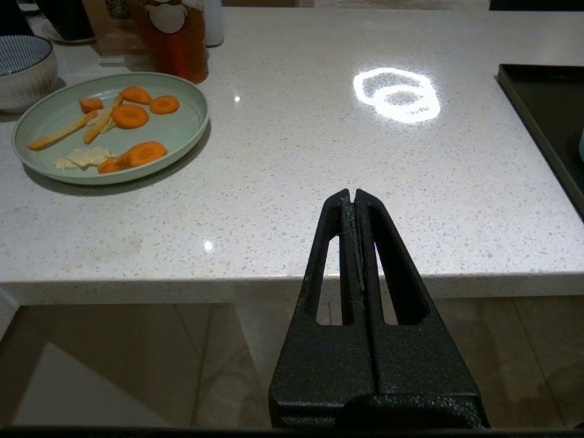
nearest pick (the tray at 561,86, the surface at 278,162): surface at 278,162
